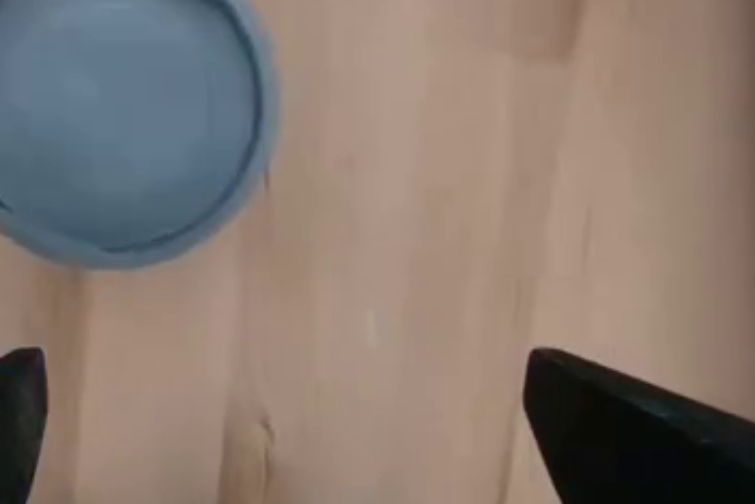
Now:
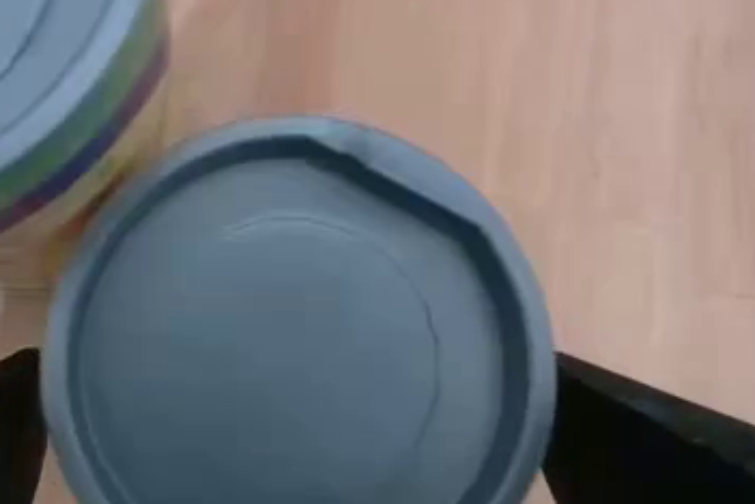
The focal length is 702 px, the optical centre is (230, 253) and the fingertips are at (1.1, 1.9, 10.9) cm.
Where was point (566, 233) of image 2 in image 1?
[346, 3]
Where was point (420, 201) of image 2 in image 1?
out of view
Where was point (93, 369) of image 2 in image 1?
out of view
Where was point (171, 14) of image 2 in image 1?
out of view
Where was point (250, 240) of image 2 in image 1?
[74, 21]
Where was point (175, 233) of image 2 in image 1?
[18, 15]
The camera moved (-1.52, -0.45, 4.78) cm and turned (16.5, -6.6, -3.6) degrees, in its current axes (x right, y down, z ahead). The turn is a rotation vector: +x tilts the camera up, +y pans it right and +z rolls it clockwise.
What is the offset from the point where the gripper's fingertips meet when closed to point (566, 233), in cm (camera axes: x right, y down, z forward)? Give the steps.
Same point in image 1: (346, 3)
Lens distortion: small
Corrected for the turn = (346, 3) rotated by (-16.5, 6.6, 3.6) degrees = (431, 221)
Parallax in x = 431 − 566 = -135 px
Pixels from centre = 431 − 230 = 201 px
Depth = (focal length × move right − pixels from centre × move ahead) / parallax = (702 × (-1.52) − 201 × 4.78) / (-135) = (-1067.04 − 960.78) / (-135) = -2027.82 / (-135) = 15.0 cm
Right of the camera = (x − centre x) × depth / focal length = (566 − 230) × 15.0 / 702 = 7.2 cm
Down from the camera = (y − centre y) × depth / focal length = (233 − 253) × 15.0 / 702 = -0.4 cm
Offset = (right, down, depth) − fingertips = (7.2, -0.4, 15.0) − (1.1, 1.9, 10.9) = (6.1, -2.3, 4.1) cm
Between the fingers? no
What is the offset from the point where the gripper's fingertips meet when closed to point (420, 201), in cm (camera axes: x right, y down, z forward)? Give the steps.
Same point in image 1: out of view, so can't triangulate
Depth by eye ≈ 8.9 cm
Right of the camera = (x − centre x) × depth / focal length = (420 − 230) × 8.9 / 702 = 2.4 cm
Down from the camera = (y − centre y) × depth / focal length = (201 − 253) × 8.9 / 702 = -0.7 cm
Offset = (right, down, depth) − fingertips = (2.4, -0.7, 8.9) − (1.1, 1.9, 10.9) = (1.3, -2.6, -2.0) cm
Between the fingers? no
